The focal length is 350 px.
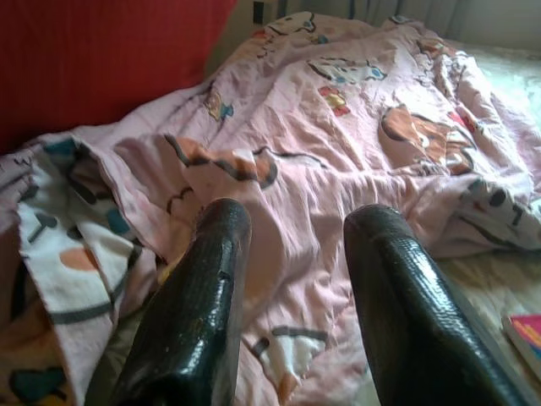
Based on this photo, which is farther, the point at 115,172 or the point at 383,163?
the point at 383,163

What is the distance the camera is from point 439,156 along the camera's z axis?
1.943 feet

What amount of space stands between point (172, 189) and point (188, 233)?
5.7 centimetres

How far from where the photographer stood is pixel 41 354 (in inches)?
10.48

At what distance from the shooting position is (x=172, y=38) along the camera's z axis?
52.0cm

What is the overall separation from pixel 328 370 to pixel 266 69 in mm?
664

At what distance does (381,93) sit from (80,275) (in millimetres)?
706

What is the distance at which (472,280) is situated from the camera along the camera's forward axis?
0.402 metres

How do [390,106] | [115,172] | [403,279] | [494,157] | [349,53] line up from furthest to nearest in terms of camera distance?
[349,53], [390,106], [494,157], [115,172], [403,279]

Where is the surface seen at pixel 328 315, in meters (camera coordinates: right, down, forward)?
(0.056, 0.112, 0.331)

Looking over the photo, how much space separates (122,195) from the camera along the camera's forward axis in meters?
0.326

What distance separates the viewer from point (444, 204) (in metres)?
0.386

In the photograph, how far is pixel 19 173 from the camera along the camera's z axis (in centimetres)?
35.2

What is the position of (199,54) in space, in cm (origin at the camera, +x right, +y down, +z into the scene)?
(-13.4, -27.1, 62.6)

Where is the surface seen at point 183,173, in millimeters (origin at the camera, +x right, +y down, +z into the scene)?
(-97, -30, 371)

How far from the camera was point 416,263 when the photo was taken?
0.217ft

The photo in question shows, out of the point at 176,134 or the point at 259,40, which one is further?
the point at 259,40

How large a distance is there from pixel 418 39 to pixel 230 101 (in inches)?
27.57

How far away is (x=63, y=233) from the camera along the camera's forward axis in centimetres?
29.1

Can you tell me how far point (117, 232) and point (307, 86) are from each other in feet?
1.813

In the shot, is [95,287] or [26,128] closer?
[95,287]

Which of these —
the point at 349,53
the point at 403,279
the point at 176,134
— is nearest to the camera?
the point at 403,279

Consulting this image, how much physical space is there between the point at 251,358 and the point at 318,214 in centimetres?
16.1
